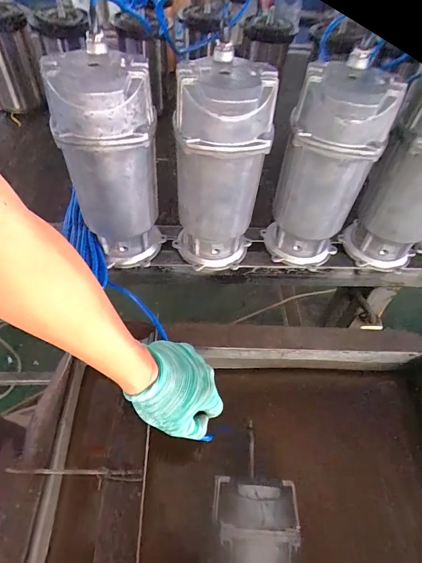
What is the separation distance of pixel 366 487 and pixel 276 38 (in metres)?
1.029

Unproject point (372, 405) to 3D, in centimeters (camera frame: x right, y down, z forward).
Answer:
(27.5, 21.1, 59.0)

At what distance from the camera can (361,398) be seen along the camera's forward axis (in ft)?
1.954

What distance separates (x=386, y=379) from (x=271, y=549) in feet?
1.029

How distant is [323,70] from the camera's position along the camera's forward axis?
438 millimetres

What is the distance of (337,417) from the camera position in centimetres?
60.9

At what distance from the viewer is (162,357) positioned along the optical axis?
1.379ft

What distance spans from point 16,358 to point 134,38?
1.198 meters

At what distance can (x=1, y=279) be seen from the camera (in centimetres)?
25.3

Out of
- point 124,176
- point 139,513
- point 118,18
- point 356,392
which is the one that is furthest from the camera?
point 118,18

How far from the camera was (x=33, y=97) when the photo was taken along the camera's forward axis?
87.8cm

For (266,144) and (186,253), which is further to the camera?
(186,253)

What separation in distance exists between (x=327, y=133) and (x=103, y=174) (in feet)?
0.965

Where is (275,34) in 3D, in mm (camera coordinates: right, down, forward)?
(165, -630, 883)

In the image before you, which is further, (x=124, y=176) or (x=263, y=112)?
(x=124, y=176)

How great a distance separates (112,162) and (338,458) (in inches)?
23.49

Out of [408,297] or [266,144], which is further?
[408,297]

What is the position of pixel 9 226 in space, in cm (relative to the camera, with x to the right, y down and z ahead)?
(-13.8, -3.7, 23.7)

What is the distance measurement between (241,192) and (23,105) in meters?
0.744

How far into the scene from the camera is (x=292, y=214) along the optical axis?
559mm

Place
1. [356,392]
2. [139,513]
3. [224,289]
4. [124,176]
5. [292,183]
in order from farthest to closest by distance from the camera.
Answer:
[224,289] → [356,392] → [292,183] → [124,176] → [139,513]

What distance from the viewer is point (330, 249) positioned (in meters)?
0.651

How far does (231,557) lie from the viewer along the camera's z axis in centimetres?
45.3
